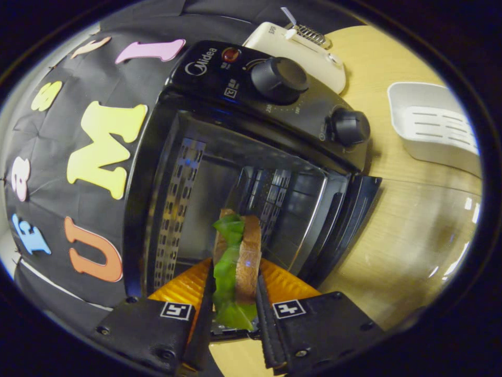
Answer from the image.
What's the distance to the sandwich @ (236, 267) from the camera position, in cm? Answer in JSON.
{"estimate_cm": 10.1}
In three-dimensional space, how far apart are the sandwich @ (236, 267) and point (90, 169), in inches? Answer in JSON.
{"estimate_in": 25.3}
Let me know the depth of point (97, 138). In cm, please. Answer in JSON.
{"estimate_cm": 37.6}
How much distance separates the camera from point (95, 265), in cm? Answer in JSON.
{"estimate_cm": 40.4}
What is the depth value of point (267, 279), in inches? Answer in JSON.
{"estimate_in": 3.9}
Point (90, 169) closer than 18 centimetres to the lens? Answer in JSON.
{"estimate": false}
